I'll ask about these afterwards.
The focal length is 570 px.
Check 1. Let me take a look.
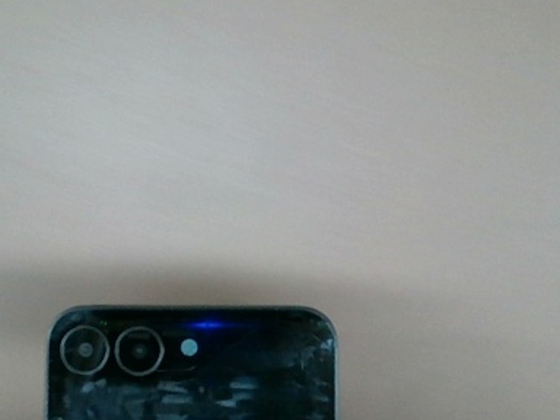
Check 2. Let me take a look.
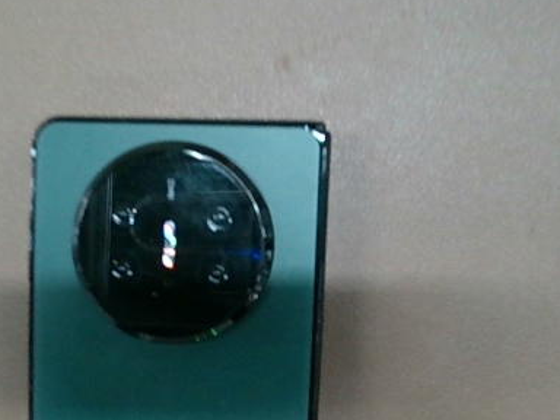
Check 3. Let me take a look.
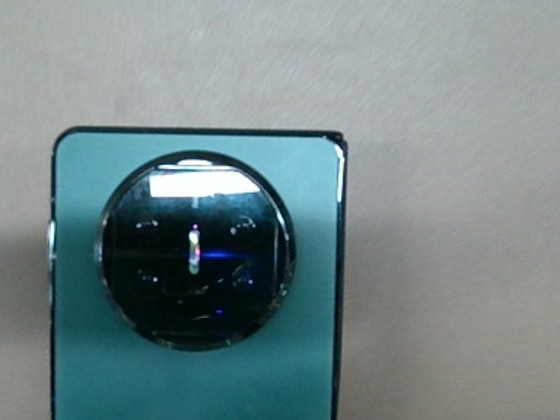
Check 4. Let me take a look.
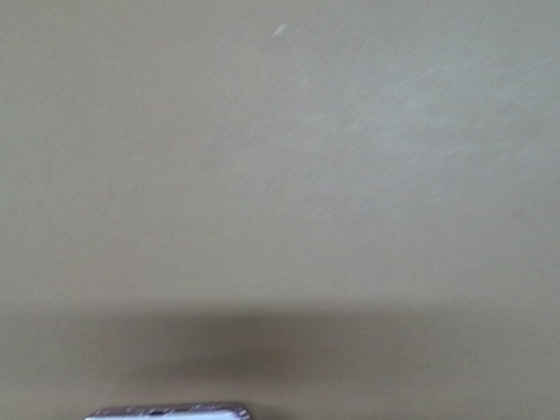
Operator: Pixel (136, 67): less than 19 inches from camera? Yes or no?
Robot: yes
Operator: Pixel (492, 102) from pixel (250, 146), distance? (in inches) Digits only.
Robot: 3.8
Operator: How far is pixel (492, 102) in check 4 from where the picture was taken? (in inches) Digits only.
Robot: 9.2
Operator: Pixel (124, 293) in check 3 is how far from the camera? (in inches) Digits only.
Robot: 4.6
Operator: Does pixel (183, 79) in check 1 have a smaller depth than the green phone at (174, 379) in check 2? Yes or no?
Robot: no
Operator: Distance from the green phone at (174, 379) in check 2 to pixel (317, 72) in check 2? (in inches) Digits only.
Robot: 3.3
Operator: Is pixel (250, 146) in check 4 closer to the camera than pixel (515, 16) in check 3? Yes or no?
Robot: no
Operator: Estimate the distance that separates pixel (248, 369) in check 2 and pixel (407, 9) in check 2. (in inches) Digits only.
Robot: 3.7
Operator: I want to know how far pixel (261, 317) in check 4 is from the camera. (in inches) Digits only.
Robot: 9.4
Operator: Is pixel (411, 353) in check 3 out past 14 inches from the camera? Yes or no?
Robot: no
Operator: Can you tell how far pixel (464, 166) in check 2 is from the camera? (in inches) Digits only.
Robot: 5.7
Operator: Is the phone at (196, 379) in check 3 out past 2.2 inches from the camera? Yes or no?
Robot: yes
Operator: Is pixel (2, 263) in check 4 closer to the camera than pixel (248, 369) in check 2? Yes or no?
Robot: no
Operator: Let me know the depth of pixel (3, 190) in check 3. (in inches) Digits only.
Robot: 5.8
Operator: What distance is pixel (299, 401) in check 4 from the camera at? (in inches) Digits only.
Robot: 9.3
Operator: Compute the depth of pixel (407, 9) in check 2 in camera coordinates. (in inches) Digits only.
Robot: 5.7
